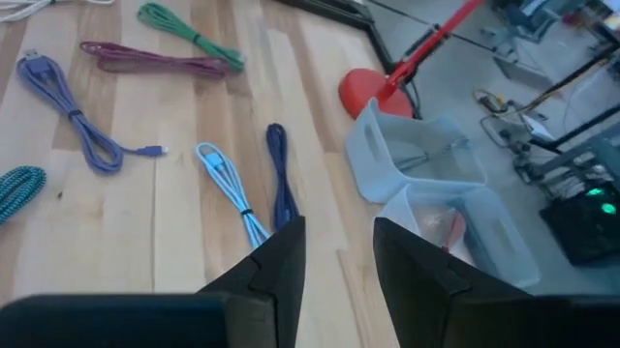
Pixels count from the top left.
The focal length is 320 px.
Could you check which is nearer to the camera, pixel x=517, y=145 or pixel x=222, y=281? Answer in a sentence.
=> Pixel x=222, y=281 is nearer.
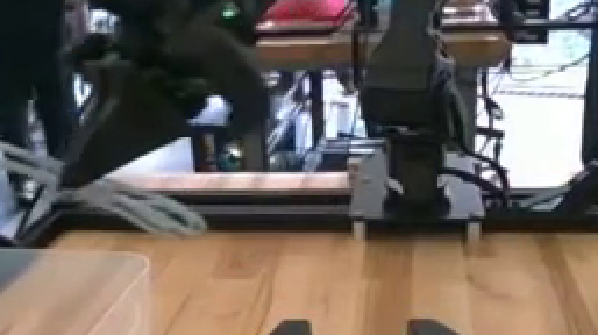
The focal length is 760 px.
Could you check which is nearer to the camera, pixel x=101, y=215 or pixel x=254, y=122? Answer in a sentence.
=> Pixel x=254, y=122 is nearer.
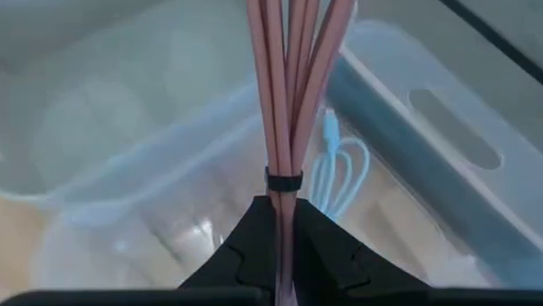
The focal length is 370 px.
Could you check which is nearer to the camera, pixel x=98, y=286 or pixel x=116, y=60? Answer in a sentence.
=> Pixel x=98, y=286 is nearer.
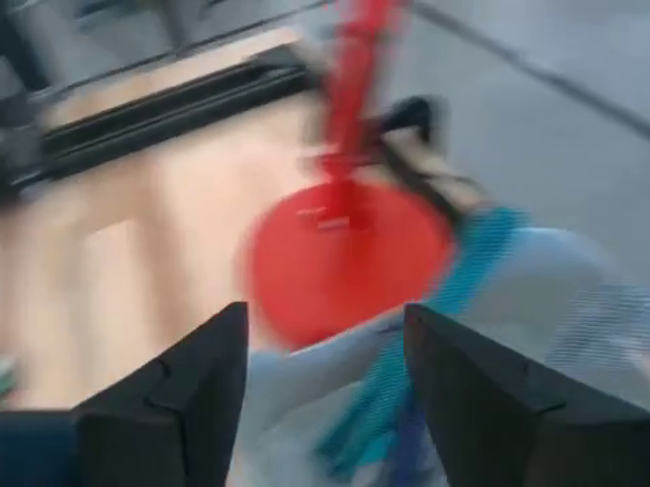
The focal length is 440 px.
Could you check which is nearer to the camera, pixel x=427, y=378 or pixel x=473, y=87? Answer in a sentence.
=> Pixel x=427, y=378 is nearer.
